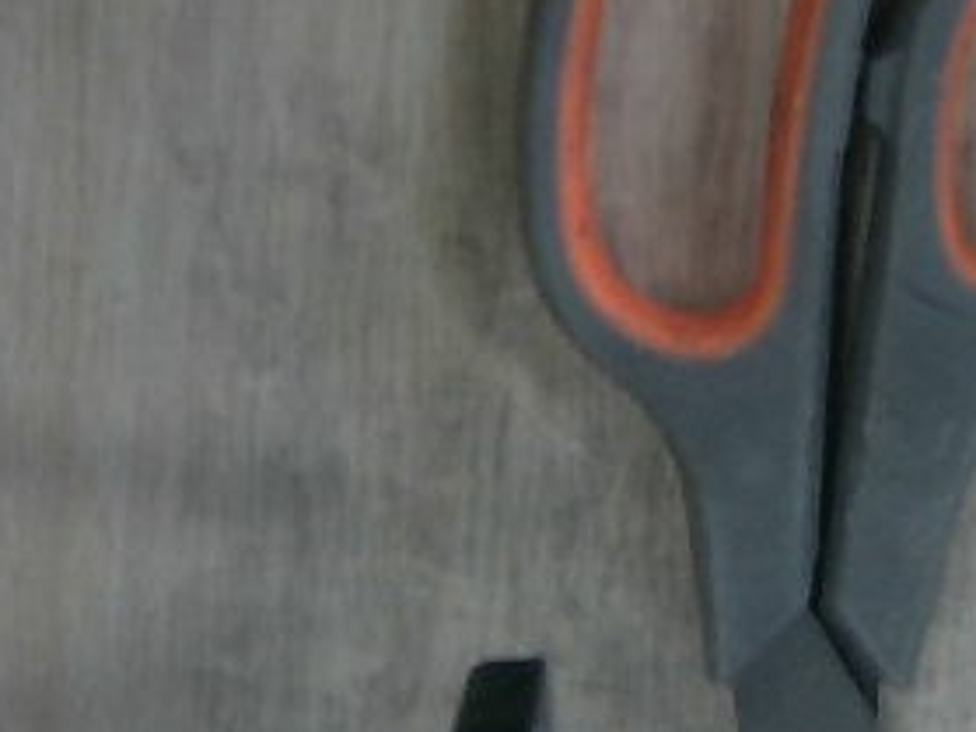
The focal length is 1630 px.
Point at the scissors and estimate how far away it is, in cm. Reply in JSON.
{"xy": [820, 446], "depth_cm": 17.3}
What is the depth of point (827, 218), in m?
0.167
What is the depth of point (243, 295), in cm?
17.7
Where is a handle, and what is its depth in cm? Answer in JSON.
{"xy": [729, 376], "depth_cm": 17.0}
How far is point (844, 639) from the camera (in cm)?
17.7
